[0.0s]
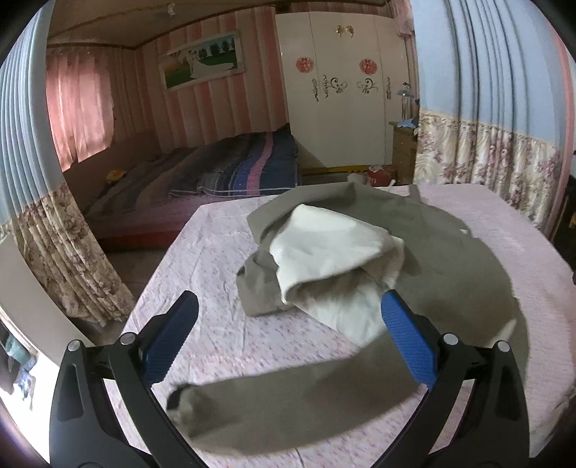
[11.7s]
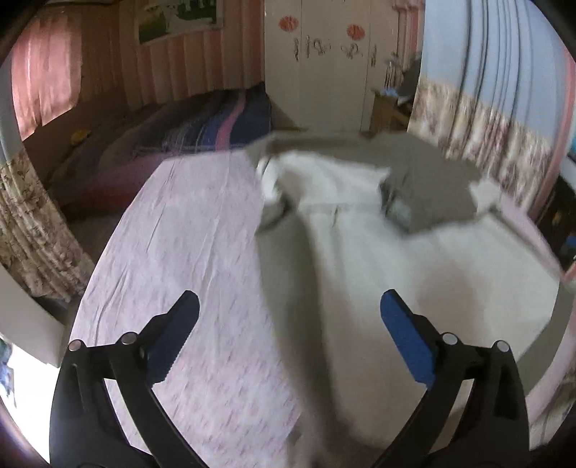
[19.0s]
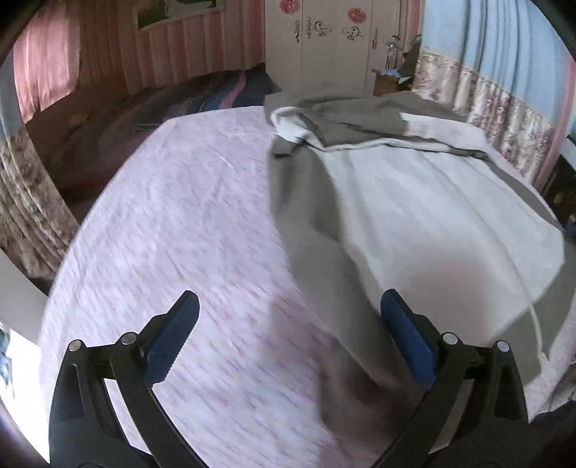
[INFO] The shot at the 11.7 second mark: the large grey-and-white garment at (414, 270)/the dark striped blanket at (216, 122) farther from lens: dark striped blanket
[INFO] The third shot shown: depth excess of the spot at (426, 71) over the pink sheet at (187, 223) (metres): 0.25
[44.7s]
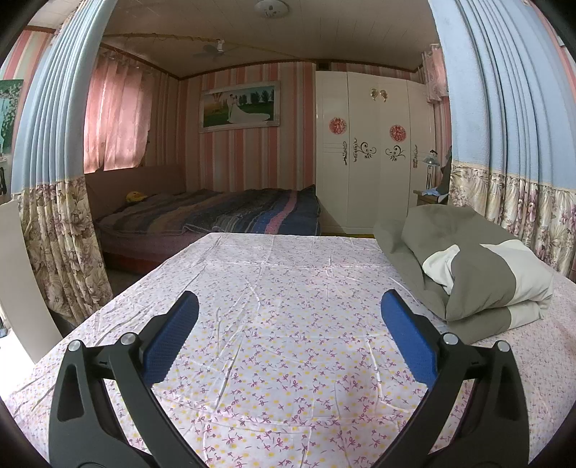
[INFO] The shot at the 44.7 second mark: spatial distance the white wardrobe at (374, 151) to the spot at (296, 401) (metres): 2.72
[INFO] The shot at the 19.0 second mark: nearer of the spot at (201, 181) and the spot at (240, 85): spot at (201, 181)
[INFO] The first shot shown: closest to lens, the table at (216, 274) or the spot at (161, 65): table at (216, 274)
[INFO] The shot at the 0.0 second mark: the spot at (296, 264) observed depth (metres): 0.22
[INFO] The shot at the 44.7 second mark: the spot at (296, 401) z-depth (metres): 0.15
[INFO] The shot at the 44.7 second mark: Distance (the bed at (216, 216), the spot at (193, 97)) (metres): 2.75
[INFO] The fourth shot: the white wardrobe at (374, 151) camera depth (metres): 2.42
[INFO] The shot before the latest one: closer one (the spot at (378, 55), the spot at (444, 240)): spot at (444, 240)
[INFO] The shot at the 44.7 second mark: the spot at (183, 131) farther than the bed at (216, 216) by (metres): 1.58
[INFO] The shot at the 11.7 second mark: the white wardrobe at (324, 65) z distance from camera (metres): 1.97
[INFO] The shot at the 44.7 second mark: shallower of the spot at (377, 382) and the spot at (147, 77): spot at (377, 382)
